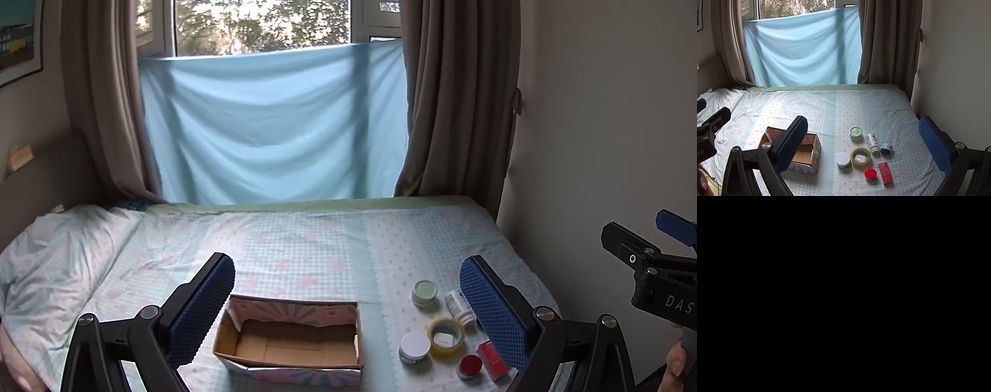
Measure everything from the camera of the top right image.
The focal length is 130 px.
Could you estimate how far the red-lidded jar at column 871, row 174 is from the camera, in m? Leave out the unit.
0.451

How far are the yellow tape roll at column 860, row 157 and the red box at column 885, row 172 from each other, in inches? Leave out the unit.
5.9

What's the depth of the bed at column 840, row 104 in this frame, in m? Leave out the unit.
0.884

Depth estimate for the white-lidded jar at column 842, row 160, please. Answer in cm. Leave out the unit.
50.2

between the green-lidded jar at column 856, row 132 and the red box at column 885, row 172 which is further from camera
green-lidded jar

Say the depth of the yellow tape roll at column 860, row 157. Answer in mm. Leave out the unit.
552

